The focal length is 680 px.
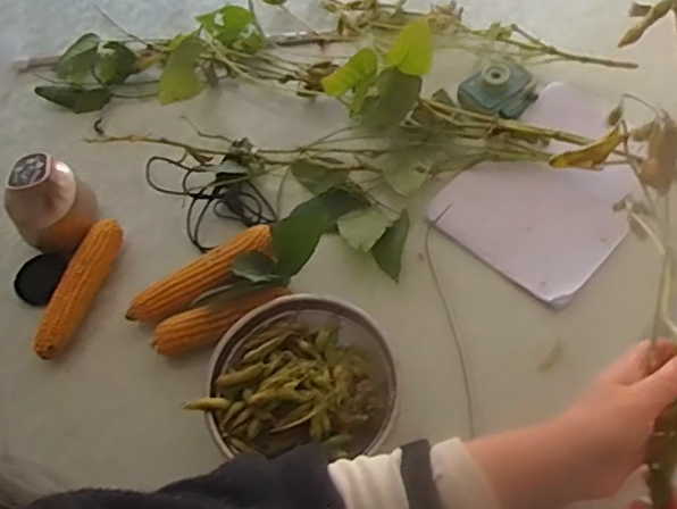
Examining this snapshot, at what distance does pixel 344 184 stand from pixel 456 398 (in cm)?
30.5

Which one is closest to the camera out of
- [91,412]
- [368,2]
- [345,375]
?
[345,375]

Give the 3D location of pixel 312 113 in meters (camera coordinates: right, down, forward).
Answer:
(-0.036, -0.198, 0.948)

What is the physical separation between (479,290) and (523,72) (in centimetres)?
32.0

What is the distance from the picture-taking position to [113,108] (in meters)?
0.956

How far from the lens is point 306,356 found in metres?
0.683

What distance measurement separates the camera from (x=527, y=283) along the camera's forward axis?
2.600ft

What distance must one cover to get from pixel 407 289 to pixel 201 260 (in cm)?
24.2

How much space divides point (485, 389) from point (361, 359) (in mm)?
139

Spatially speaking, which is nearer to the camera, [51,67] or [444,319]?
[444,319]

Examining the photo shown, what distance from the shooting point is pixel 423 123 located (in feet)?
2.998

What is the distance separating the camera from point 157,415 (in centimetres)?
75.5

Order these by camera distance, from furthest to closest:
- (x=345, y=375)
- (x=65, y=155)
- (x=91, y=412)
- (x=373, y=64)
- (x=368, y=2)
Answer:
(x=368, y=2), (x=65, y=155), (x=373, y=64), (x=91, y=412), (x=345, y=375)

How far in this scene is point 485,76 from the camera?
89.5cm

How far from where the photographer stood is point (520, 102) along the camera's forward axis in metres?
0.907

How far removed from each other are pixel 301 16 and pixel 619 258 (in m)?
0.608

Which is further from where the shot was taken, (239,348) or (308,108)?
(308,108)

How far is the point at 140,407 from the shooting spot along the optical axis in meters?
0.754

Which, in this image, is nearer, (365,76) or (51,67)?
(365,76)

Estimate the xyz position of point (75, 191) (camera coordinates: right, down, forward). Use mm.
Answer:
(-306, -73, 788)

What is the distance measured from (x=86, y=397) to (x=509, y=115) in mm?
631

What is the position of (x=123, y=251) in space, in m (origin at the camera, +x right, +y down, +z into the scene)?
(-0.268, -0.004, 0.842)

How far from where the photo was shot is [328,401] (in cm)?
64.4
